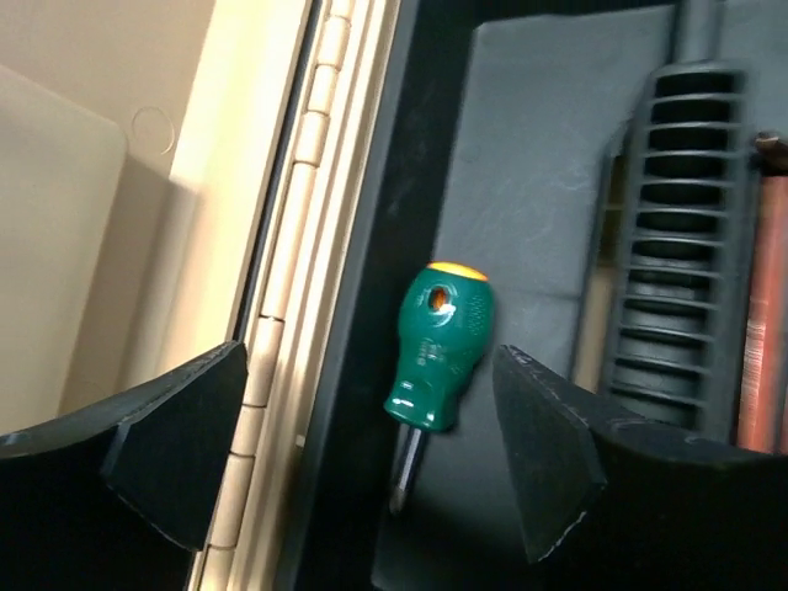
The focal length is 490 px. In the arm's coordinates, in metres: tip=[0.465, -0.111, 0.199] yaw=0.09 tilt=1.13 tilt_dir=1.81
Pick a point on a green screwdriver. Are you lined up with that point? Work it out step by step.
Green screwdriver: at (445, 326)
Spot straight below the gripper: (397, 364)
Error right in the image ≈ 0.020 m
Error up in the image ≈ 0.012 m
Image right, in the arm's axes = (cos(yaw), sin(yaw)) = (cos(0.09), sin(0.09)) = (0.996, 0.090)
Image up, in the arm's axes = (-sin(yaw), cos(yaw)) = (-0.090, 0.996)
Move = error right × image right + error up × image up = 0.020 × (0.996, 0.090) + 0.012 × (-0.090, 0.996) = (0.019, 0.014) m
New position = tip + move = (0.465, -0.111) + (0.019, 0.014) = (0.484, -0.097) m
Length of the move = √(0.019² + 0.014²) = 0.024 m
Lined up (within 0.02 m)? 0.024 ≥ 0.02, so no
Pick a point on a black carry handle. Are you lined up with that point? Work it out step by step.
Black carry handle: at (696, 25)
Spot straight below the gripper: (397, 364)
Error right in the image ≈ 0.109 m
Error up in the image ≈ 0.110 m
Image right, in the arm's axes = (cos(yaw), sin(yaw)) = (cos(0.09), sin(0.09)) = (0.996, 0.090)
Image up, in the arm's axes = (-sin(yaw), cos(yaw)) = (-0.090, 0.996)
Move = error right × image right + error up × image up = 0.109 × (0.996, 0.090) + 0.110 × (-0.090, 0.996) = (0.099, 0.119) m
New position = tip + move = (0.465, -0.111) + (0.099, 0.119) = (0.564, 0.008) m
Length of the move = √(0.099² + 0.119²) = 0.155 m
Lined up (within 0.02 m)? 0.155 ≥ 0.02, so no
